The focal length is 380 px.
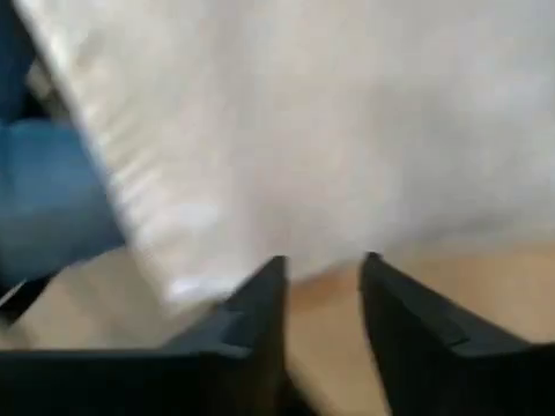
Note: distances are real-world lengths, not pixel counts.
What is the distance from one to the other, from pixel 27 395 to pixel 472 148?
10.4cm

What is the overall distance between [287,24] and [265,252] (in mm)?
81

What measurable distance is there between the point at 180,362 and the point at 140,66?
12.7cm

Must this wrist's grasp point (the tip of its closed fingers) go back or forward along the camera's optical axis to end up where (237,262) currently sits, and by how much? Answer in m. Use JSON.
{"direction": "forward", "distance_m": 0.048}

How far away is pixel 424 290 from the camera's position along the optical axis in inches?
3.06

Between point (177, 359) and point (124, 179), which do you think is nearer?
point (177, 359)

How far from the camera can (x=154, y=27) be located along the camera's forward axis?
0.126 metres

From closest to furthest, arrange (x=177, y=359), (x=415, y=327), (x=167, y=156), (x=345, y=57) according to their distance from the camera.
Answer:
(x=177, y=359) < (x=415, y=327) < (x=345, y=57) < (x=167, y=156)

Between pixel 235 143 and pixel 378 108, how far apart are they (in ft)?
0.167

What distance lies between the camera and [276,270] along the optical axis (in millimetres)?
90

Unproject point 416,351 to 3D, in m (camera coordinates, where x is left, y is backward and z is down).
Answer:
(-0.025, -0.067, 0.026)

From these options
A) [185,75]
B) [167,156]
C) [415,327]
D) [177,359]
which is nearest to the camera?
[177,359]

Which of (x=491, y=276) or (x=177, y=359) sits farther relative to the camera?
(x=491, y=276)

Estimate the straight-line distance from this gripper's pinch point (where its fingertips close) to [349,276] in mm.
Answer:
31

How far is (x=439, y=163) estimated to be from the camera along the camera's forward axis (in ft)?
0.340

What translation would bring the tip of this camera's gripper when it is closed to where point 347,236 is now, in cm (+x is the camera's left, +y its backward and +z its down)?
(-1.0, -1.8, -0.9)

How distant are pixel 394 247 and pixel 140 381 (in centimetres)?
10.1

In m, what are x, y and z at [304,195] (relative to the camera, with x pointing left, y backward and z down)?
(-0.009, -0.128, -0.004)

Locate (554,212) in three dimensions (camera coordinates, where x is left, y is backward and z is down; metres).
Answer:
(-0.074, -0.096, 0.001)

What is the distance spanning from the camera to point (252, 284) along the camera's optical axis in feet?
0.270

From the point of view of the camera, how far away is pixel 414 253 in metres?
0.119

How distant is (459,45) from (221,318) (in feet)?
0.277

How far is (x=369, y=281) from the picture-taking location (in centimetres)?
9.0

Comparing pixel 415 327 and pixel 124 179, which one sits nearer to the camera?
pixel 415 327

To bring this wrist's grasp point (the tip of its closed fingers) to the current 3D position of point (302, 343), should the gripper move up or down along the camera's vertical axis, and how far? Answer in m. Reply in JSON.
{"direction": "down", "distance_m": 0.039}

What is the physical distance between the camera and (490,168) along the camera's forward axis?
9.9 cm

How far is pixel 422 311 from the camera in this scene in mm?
69
